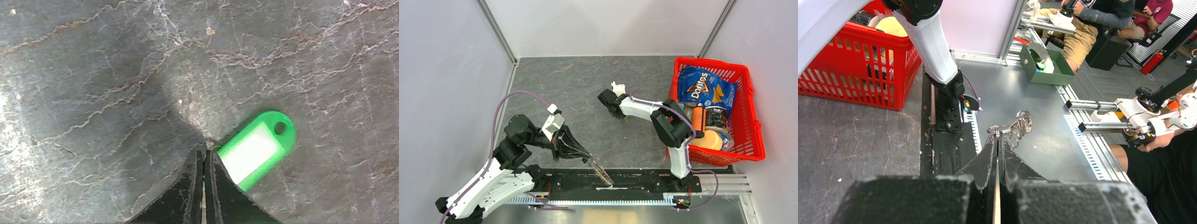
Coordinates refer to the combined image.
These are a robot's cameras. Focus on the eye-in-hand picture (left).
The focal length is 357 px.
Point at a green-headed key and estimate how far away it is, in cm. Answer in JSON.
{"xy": [259, 147], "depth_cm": 15.6}
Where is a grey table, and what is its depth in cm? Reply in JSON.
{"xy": [26, 44], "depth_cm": 13.0}
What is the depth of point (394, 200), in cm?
19.2
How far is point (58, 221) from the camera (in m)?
0.149
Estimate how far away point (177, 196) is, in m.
0.097
